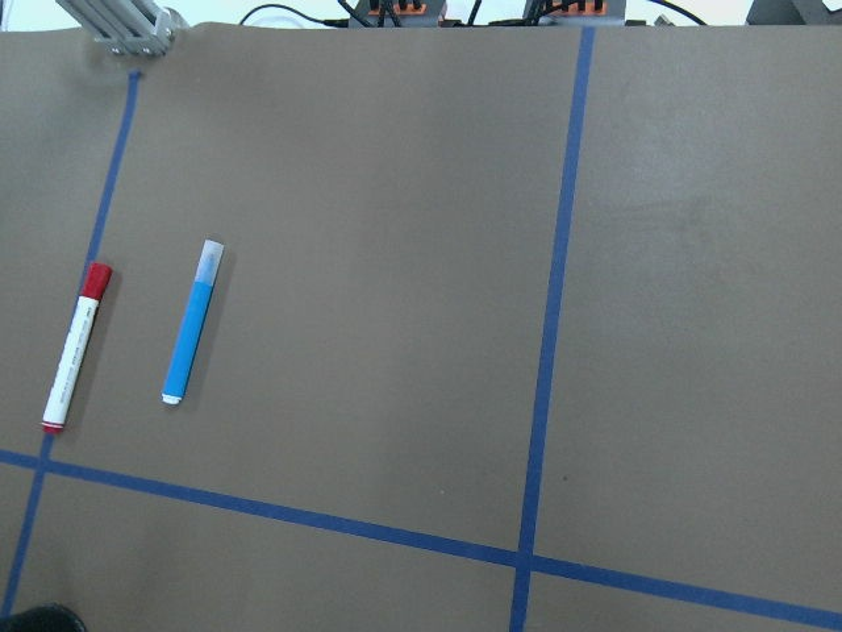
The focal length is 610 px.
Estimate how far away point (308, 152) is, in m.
0.527
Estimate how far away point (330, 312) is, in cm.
48.6
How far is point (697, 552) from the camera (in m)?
0.386
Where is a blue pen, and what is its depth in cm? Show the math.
Pixel: (212, 253)
Edges: (170, 403), (214, 241)
Size in pixels = √((214 - 170)² + (403 - 241)²) = 168 px
Real size ≈ 13.9 cm
Depth = focal length · real size / size in pixels = 610 · 13.9 / 168 = 50.5 cm
